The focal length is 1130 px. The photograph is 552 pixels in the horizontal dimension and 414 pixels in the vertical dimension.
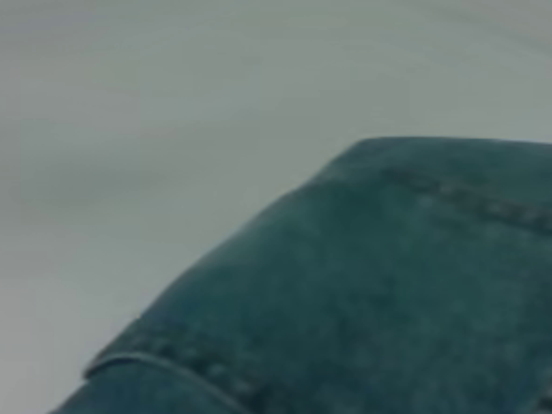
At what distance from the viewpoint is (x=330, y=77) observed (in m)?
0.514

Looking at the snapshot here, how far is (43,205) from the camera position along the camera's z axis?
396mm

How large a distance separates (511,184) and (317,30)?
0.273 meters

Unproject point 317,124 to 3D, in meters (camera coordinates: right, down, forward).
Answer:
(0.017, -0.034, 0.464)

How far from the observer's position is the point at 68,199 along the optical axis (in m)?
0.399

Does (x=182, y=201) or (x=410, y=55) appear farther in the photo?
(x=410, y=55)

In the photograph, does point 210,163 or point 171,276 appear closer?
point 171,276

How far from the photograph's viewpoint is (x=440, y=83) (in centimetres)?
50.8

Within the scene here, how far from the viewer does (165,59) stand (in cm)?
53.1

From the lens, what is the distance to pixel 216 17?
592mm

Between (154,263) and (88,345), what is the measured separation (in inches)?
1.90

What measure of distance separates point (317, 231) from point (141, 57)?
0.810 feet

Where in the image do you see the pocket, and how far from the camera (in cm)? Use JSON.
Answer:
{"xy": [485, 338], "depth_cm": 27.6}

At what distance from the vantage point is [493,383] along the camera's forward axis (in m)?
0.263

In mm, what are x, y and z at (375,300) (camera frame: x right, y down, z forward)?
(25, 24, 287)

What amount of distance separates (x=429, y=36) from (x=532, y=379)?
1.084ft

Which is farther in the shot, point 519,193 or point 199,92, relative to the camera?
point 199,92

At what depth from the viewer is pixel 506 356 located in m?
0.270
